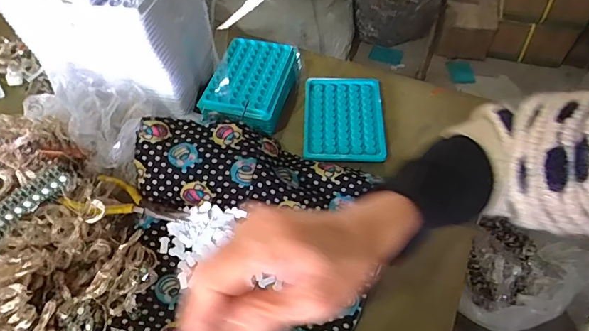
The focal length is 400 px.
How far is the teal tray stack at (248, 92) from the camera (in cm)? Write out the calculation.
Edge pixels: (271, 42), (235, 121)
Physical size ≈ 11.2 cm
Size in the image = √((271 − 235)² + (121 − 42)²) = 87 px
Distance from the camera = focal length × physical size ÷ size in the image = 400 × 11.2 ÷ 87 = 51.5 cm
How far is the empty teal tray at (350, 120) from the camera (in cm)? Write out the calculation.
Edge pixels: (345, 78), (345, 163)
Physical size ≈ 10.8 cm
Size in the image = 163 − 78 = 85 px
Distance from the camera = focal length × physical size ÷ size in the image = 400 × 10.8 ÷ 85 = 50.8 cm
